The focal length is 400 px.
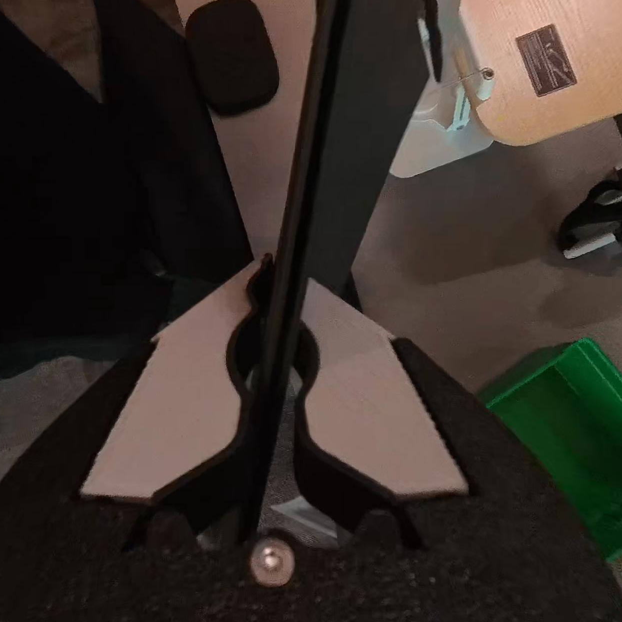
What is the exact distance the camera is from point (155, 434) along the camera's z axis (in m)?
0.071

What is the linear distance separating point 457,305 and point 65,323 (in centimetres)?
51.3

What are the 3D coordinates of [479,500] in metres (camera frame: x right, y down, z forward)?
(0.026, 0.030, 0.066)

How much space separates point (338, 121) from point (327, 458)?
0.234ft

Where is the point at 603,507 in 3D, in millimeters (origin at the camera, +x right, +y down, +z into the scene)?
(367, 249, 553)

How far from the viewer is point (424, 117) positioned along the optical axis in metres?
0.621

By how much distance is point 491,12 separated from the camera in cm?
45.2

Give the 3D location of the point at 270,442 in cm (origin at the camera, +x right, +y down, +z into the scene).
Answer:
(-1.1, 3.3, 10.2)

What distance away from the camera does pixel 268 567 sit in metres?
0.053

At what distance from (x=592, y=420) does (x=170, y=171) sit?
0.667 metres

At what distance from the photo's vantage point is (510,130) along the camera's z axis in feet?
1.473

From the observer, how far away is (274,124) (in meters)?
0.633

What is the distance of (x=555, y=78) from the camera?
446 millimetres

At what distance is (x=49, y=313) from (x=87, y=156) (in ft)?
0.499

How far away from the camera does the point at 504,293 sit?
617mm

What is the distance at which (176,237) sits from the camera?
0.456 metres
